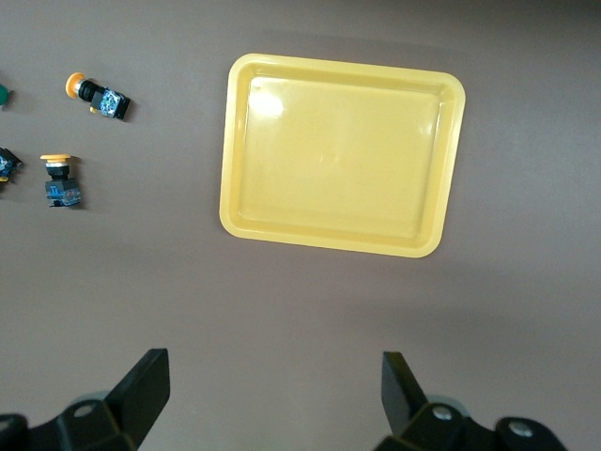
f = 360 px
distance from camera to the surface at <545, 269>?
56.4 cm.
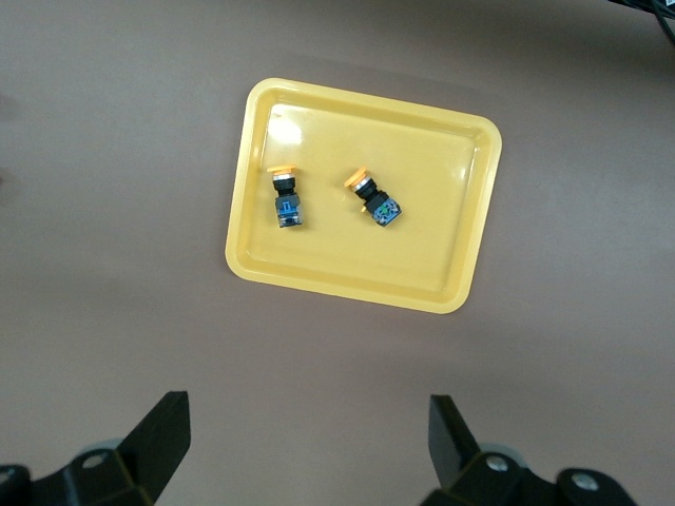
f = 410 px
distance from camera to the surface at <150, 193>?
56.3 cm.
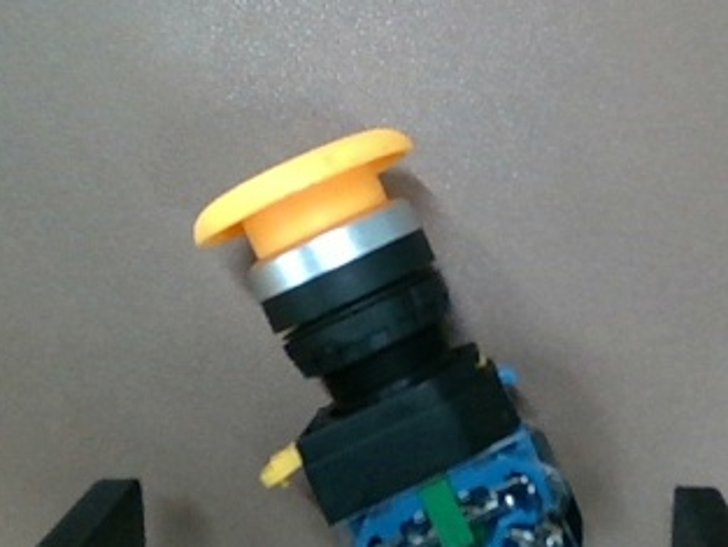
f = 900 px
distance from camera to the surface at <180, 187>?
17.2 cm.
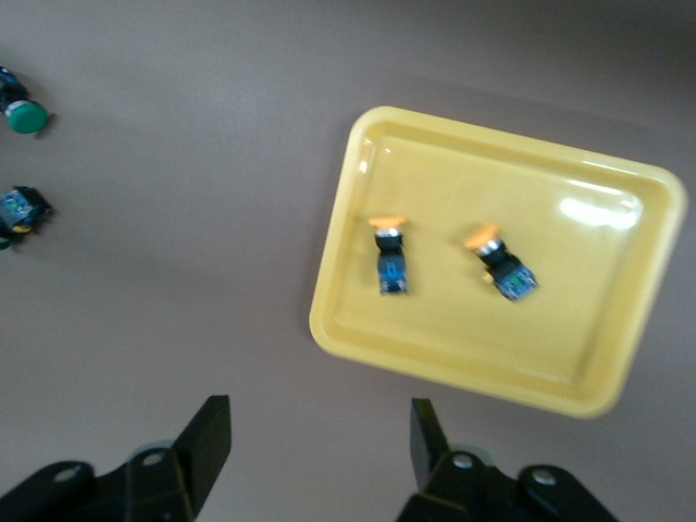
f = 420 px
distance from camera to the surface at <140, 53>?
45.9 cm.
